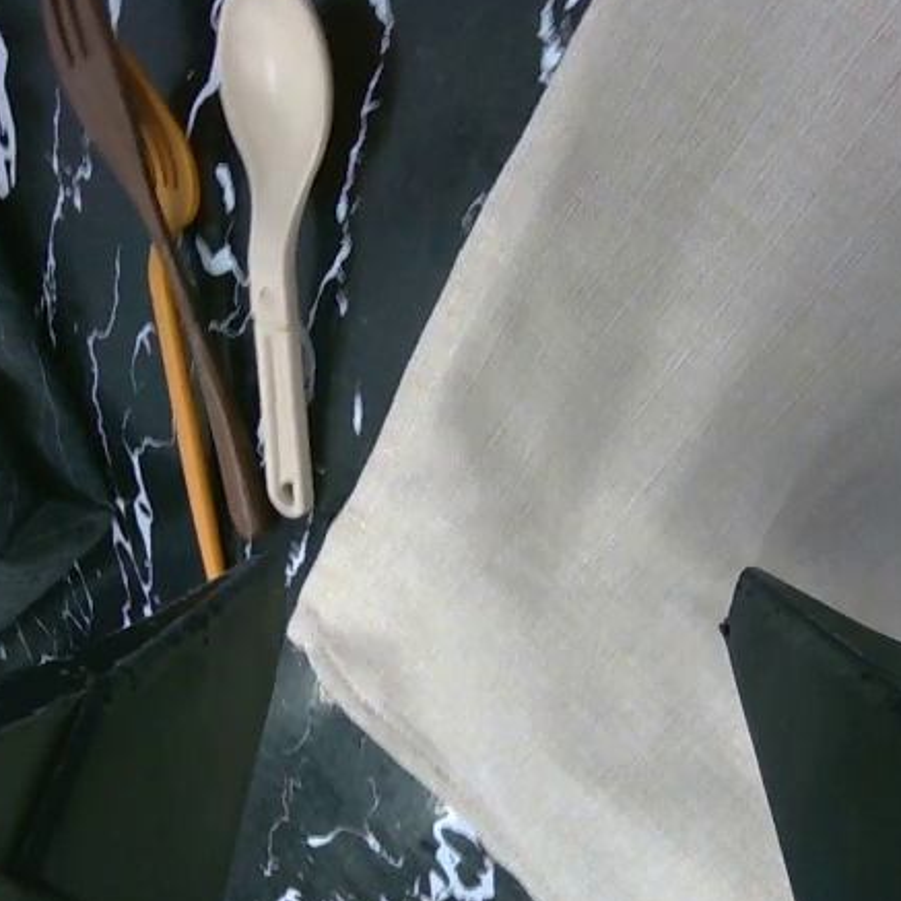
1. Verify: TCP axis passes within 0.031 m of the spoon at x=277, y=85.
No
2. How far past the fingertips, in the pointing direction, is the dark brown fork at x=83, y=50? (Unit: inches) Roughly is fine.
Roughly 5 in
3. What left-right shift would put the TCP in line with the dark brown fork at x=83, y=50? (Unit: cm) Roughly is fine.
Left 10 cm
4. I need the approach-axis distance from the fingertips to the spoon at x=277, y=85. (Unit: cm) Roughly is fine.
Roughly 10 cm
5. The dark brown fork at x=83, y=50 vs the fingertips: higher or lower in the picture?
Higher
